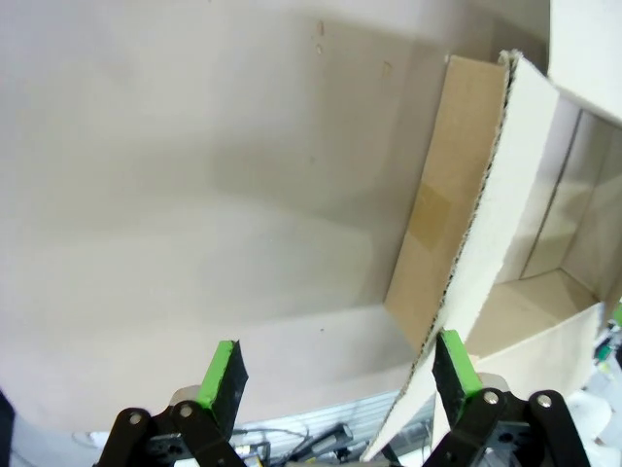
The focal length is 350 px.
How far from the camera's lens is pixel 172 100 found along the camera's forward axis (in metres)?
0.202

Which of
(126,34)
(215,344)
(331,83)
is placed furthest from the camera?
(215,344)

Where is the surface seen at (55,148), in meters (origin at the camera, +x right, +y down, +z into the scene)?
(-0.155, -0.058, 0.178)

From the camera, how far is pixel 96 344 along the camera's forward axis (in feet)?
0.845

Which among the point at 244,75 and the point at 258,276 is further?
the point at 258,276

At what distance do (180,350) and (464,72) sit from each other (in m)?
0.330

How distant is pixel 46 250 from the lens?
8.00 inches

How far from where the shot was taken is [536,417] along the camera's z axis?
7.9cm

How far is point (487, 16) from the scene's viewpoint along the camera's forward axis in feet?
0.677

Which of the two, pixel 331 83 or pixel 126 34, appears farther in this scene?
pixel 331 83

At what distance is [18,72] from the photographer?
142 millimetres

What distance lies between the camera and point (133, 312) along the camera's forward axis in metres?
0.262

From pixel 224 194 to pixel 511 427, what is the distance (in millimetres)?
225

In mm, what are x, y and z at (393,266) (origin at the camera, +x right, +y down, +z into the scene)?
(87, 24, 333)

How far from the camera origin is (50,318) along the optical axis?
0.742 feet

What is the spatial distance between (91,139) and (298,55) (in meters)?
0.145

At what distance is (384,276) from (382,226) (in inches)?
2.41

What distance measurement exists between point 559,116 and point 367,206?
0.730 feet

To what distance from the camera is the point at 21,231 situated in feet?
0.616

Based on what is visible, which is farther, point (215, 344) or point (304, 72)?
point (215, 344)

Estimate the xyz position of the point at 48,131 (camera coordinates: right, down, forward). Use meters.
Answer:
(-0.158, -0.067, 0.170)

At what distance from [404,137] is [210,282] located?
19.9 centimetres

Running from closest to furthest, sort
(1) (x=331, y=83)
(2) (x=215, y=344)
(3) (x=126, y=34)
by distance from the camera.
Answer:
(3) (x=126, y=34) → (1) (x=331, y=83) → (2) (x=215, y=344)
